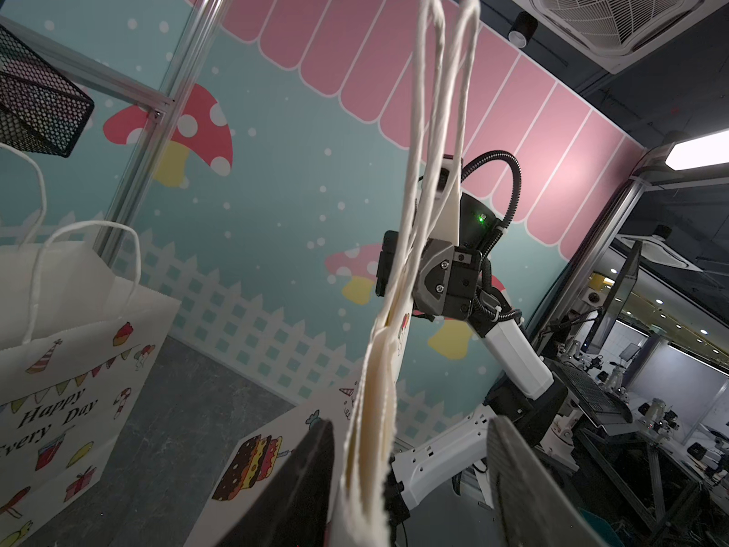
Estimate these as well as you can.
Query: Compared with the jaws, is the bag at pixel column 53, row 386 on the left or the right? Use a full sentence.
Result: Relative to the gripper, the bag at pixel column 53, row 386 is on the left.
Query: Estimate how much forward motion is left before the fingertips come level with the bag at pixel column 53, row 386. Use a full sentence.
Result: The fingertips would come level with the bag at pixel column 53, row 386 after a forward move of 137 mm.
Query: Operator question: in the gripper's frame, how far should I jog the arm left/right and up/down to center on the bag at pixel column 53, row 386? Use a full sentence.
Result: The in-plane displacement from the gripper axis to the bag at pixel column 53, row 386 amounts to 317 mm left and 127 mm down.
